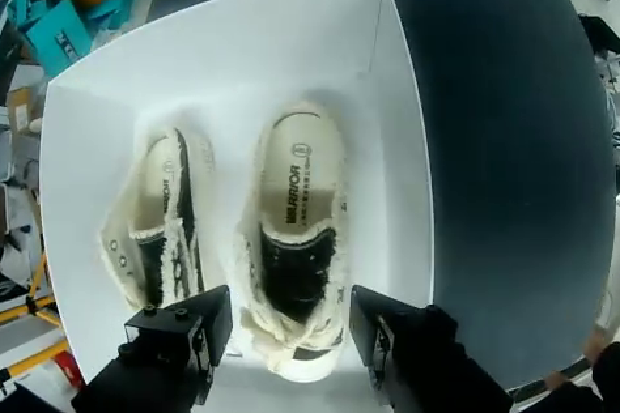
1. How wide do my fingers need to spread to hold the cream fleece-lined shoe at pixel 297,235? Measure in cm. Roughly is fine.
Approximately 8 cm
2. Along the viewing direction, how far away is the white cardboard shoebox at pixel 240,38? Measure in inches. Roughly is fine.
Approximately 7 in
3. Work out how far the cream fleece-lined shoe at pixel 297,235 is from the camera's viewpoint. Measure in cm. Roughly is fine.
Approximately 19 cm
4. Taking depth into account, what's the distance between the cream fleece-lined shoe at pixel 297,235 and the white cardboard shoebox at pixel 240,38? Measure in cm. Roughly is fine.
Approximately 15 cm
